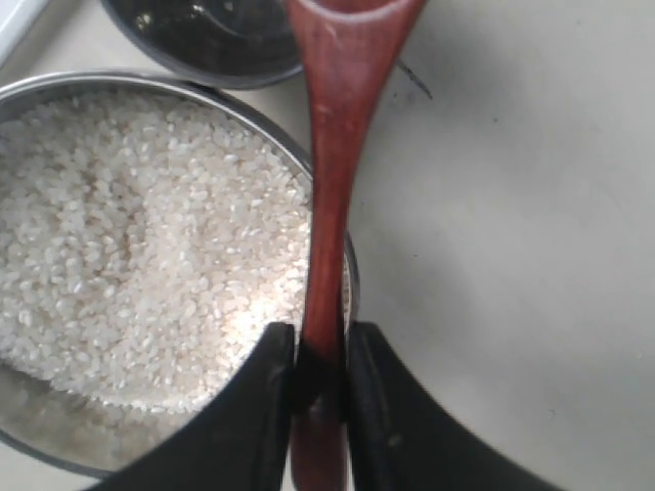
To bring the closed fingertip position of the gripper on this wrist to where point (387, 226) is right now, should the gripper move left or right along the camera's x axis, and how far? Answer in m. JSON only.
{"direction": "right", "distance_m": 0.028}

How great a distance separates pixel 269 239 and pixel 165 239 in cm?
3.8

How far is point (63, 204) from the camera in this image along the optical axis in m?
0.170

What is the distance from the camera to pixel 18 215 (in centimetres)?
16.6

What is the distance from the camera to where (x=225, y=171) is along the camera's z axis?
0.172m

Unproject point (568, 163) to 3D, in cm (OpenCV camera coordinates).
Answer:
(10.3, -2.6, 21.6)

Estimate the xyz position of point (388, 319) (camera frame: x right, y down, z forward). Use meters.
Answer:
(0.030, 0.045, 0.239)

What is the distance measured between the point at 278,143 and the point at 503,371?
17.7 cm

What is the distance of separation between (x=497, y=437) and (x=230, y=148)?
208 millimetres

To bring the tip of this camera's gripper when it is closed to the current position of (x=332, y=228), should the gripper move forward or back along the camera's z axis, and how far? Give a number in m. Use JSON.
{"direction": "back", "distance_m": 0.023}

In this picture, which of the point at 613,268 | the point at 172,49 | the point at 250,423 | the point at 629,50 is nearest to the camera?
the point at 250,423

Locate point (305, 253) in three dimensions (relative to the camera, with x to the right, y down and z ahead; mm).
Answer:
(-7, 10, 186)

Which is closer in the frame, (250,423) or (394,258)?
(250,423)

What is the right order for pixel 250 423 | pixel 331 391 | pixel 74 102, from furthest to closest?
pixel 74 102, pixel 331 391, pixel 250 423

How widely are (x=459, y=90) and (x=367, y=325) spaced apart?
12.5 cm

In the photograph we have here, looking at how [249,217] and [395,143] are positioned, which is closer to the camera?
[249,217]

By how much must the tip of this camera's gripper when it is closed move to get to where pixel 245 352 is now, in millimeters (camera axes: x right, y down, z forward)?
(-30, 17, 72)

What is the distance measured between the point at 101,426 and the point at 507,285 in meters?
0.183

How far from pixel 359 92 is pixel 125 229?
0.126m

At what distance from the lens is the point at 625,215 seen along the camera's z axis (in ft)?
0.742

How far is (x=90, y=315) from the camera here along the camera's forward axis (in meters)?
0.185

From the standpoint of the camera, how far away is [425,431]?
0.074 meters

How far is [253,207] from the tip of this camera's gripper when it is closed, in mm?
73

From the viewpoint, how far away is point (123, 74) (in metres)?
0.139

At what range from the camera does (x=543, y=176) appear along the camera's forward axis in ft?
0.715

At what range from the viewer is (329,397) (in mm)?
105

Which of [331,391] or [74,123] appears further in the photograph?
[74,123]
